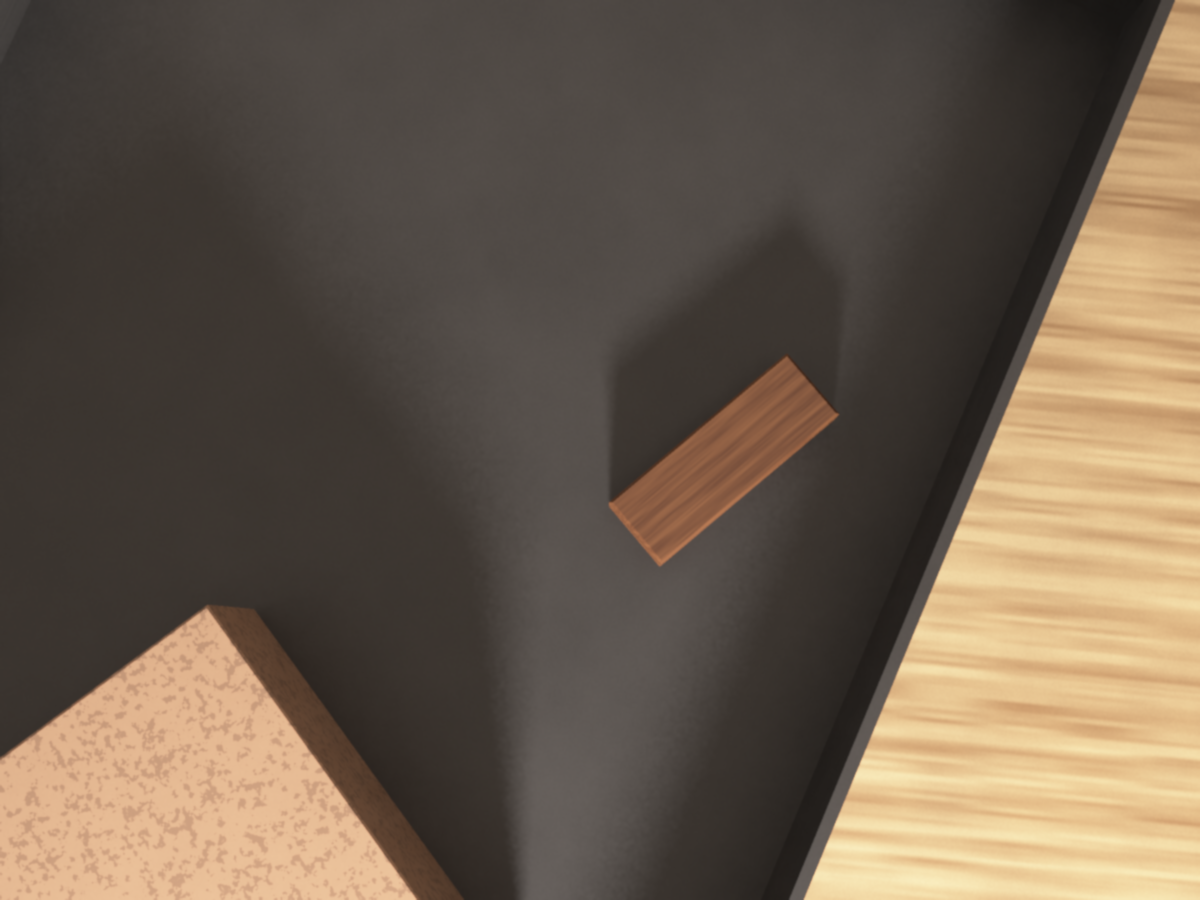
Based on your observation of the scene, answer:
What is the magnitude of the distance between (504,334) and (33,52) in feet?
0.699

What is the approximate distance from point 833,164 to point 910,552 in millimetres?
152

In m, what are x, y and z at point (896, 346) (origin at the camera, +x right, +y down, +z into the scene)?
(0.112, -0.039, 0.716)

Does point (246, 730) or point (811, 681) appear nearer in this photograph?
point (246, 730)

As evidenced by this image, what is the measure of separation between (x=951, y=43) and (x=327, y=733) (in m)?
0.350

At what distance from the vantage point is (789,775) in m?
0.700

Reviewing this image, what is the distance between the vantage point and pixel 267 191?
724 millimetres

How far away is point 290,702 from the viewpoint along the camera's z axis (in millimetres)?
645

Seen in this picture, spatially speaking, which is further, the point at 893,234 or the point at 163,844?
the point at 893,234

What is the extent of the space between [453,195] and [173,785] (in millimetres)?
246

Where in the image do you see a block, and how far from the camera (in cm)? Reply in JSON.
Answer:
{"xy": [723, 459], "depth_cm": 68.7}

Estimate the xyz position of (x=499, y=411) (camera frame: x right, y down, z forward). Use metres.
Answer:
(-0.038, -0.015, 0.715)

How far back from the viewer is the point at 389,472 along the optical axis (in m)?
0.713

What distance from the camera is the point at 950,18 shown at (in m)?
0.729

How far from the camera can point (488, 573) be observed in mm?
709

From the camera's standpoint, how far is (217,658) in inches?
24.62

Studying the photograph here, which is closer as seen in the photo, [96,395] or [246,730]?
[246,730]

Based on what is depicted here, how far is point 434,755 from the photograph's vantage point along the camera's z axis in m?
0.702
